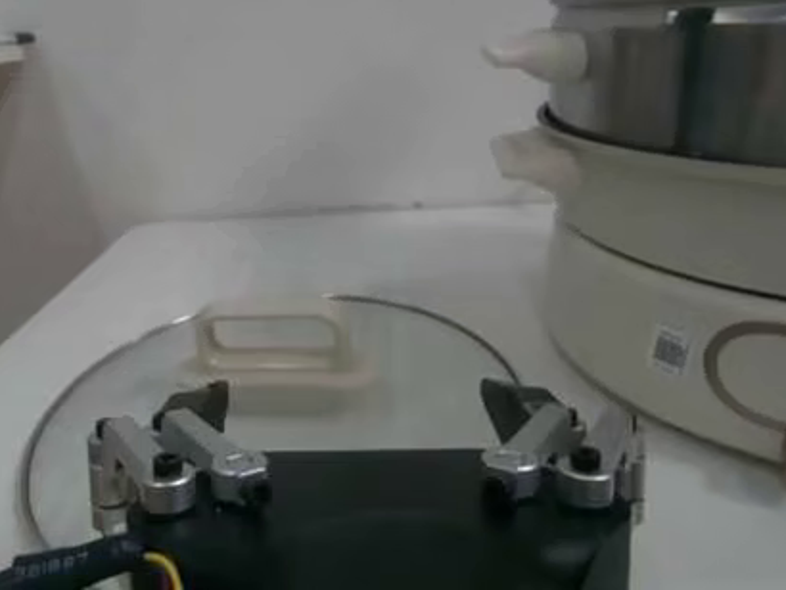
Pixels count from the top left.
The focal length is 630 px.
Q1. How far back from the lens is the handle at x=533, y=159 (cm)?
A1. 36.1 cm

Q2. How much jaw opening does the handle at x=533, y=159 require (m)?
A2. 0.031 m

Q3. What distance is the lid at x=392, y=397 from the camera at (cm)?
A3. 38.0 cm

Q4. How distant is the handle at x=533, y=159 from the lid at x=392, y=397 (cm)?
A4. 16.3 cm

